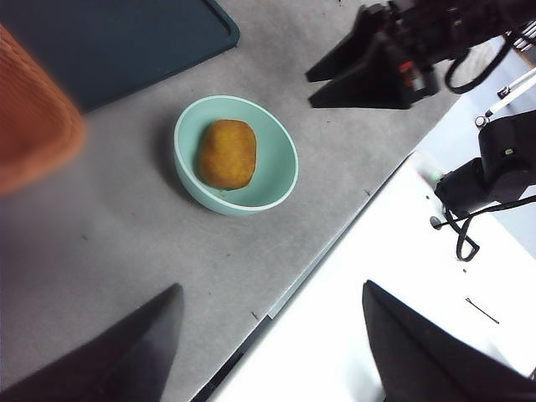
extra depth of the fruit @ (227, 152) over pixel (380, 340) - 248 mm
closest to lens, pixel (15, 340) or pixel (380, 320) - pixel (380, 320)
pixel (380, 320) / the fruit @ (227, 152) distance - 271 mm
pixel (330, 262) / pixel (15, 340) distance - 281 mm
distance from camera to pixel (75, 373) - 74 mm
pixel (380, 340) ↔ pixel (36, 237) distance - 284 mm
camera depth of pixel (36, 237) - 293 mm
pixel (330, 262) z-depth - 406 mm
